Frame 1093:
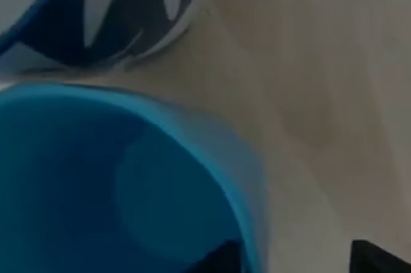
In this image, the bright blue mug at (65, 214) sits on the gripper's left.
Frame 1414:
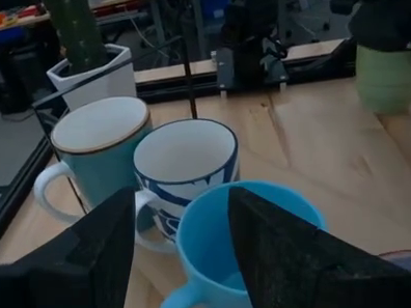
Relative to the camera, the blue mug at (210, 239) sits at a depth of 24 cm.
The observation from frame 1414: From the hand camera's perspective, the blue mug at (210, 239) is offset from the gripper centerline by 9 cm down.
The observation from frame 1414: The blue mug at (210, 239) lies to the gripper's right.
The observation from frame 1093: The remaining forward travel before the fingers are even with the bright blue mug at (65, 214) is 3 cm.
